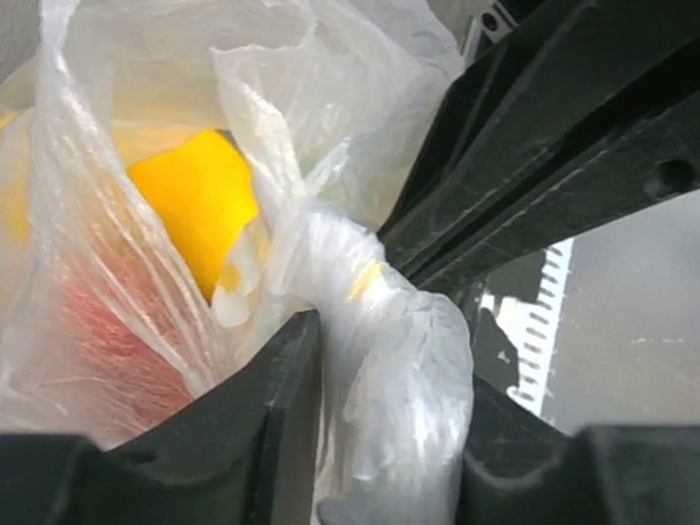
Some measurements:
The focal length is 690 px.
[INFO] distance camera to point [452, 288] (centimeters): 16.4
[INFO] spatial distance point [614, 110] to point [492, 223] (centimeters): 3.5
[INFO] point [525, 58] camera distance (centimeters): 17.1
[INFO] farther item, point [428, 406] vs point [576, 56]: point [576, 56]
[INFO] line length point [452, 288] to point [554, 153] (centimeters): 4.0
